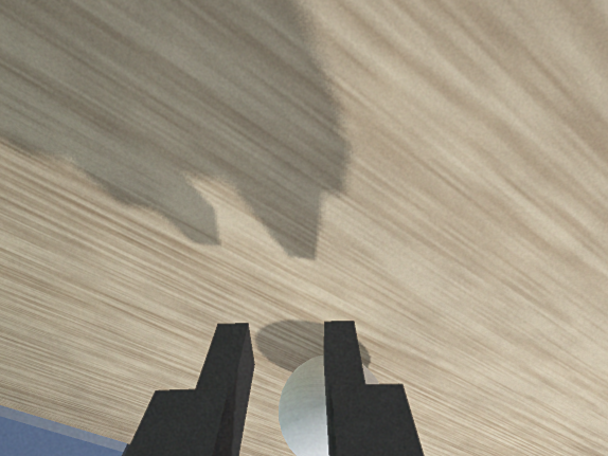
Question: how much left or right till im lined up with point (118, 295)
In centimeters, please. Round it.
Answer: 11 cm left

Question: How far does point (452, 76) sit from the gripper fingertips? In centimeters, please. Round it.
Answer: 11 cm

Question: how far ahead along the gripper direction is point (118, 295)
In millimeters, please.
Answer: 74 mm

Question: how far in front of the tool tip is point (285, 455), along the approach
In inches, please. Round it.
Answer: 5 in

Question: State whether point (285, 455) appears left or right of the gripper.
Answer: left

